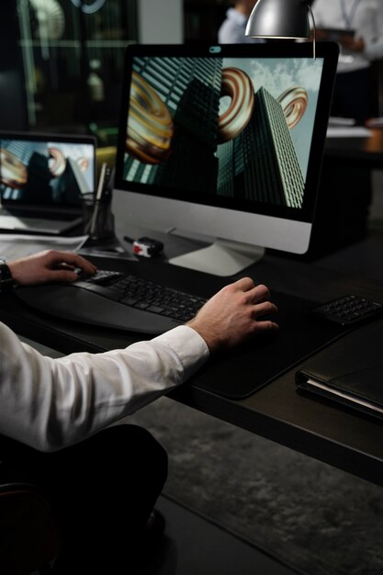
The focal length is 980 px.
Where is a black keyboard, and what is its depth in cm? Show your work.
Pixel: (115, 303)
Endpoints: (16, 292), (197, 309)
Span in pixels = sqrt((197 - 16)^2 + (309 - 292)^2) = 182 px
Real span: about 35.7 cm
Depth = focal length * real span / span in pixels = 980 * 35.7 / 182 = 192.2 cm
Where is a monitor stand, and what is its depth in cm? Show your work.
Pixel: (220, 257)
Endpoints: (169, 263), (264, 253)
Span in pixels = sqrt((264 - 169)^2 + (263 - 253)^2) = 96 px
Real span: about 21.8 cm
Depth = focal length * real span / span in pixels = 980 * 21.8 / 96 = 222.5 cm
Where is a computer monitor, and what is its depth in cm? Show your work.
Pixel: (225, 144)
Endpoints: (207, 271), (240, 45)
Span in pixels = sqrt((240 - 207)^2 + (271 - 45)^2) = 228 px
Real span: about 50.5 cm
Depth = focal length * real span / span in pixels = 980 * 50.5 / 228 = 217.1 cm
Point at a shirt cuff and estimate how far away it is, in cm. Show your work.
Pixel: (185, 347)
Endpoints: (170, 330), (202, 365)
Span in pixels = sqrt((202 - 170)^2 + (365 - 330)^2) = 47 px
Real span: about 8.2 cm
Depth = focal length * real span / span in pixels = 980 * 8.2 / 47 = 171.0 cm
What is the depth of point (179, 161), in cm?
225.1
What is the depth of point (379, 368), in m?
1.648
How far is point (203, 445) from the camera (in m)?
2.861
